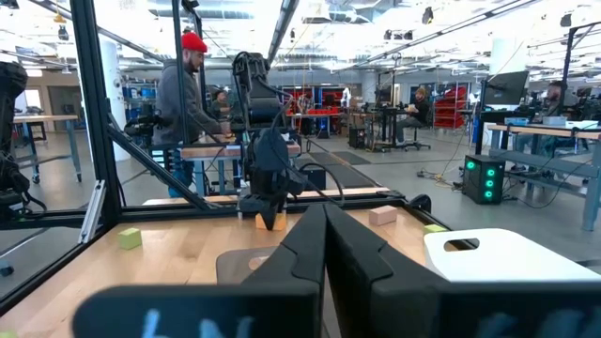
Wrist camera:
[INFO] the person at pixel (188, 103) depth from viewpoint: 211 cm.
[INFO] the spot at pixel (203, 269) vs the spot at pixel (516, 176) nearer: The spot at pixel (203, 269).
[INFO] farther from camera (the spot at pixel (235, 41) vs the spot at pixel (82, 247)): The spot at pixel (235, 41).
